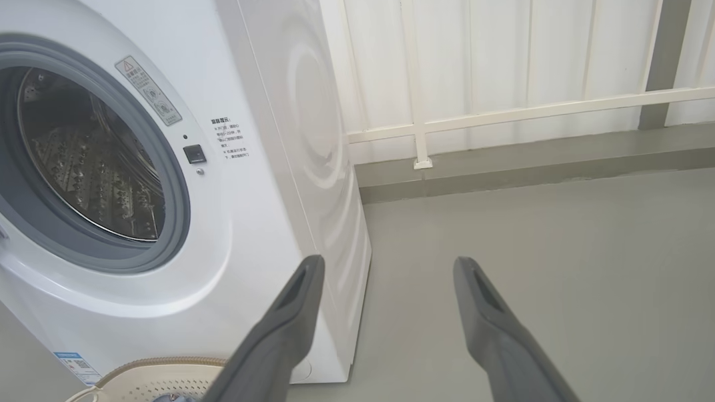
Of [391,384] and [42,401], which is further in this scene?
[42,401]

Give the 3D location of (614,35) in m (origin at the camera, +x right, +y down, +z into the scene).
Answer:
(0.858, -0.558, 1.081)

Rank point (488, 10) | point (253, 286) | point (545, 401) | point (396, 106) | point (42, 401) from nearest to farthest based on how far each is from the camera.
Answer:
point (545, 401) < point (253, 286) < point (42, 401) < point (488, 10) < point (396, 106)

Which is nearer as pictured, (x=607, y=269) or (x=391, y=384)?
(x=391, y=384)

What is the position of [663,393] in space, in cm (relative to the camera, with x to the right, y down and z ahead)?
(48.8, 30.4, 44.4)

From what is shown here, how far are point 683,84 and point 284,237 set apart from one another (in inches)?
58.39

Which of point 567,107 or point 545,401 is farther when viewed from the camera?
point 567,107

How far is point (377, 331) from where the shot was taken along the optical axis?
2.276 ft

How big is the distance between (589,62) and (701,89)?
40.5cm

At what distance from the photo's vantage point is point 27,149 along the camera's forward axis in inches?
21.70

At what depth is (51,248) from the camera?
1.742 feet

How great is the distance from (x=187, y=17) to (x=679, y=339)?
0.877 metres

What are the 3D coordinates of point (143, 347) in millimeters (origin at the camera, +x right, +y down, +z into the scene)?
(-391, 266, 588)

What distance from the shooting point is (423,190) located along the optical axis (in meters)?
1.235

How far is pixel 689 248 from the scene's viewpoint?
0.713 metres

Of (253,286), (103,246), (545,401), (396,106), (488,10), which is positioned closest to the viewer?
(545,401)

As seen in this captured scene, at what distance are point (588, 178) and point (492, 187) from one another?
1.073ft

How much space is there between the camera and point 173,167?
1.433 feet

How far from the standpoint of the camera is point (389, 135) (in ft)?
4.276

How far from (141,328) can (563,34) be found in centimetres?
142.7

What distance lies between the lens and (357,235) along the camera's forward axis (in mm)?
797

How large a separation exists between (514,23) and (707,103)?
83.2 centimetres

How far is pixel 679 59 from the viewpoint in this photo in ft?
3.489
